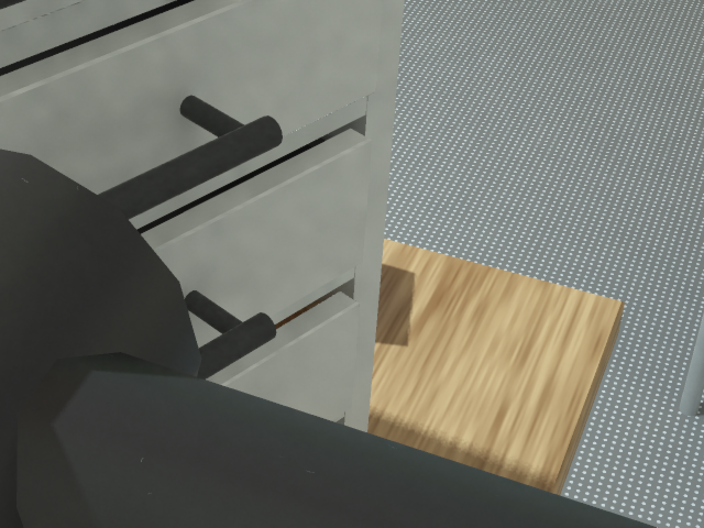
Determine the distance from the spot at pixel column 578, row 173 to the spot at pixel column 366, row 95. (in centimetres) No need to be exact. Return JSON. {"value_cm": 216}
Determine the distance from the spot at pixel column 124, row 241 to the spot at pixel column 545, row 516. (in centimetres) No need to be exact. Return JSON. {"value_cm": 10}
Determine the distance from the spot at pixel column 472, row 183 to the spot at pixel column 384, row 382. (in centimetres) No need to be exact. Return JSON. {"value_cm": 182}
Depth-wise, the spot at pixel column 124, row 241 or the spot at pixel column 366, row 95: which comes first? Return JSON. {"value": "spot at pixel column 124, row 241"}
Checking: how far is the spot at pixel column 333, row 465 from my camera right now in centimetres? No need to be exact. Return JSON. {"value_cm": 25}
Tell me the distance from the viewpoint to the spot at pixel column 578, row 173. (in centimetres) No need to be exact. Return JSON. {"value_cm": 269}
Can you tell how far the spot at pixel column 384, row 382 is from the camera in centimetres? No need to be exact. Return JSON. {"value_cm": 84}
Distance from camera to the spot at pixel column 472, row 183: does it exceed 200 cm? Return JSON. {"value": true}
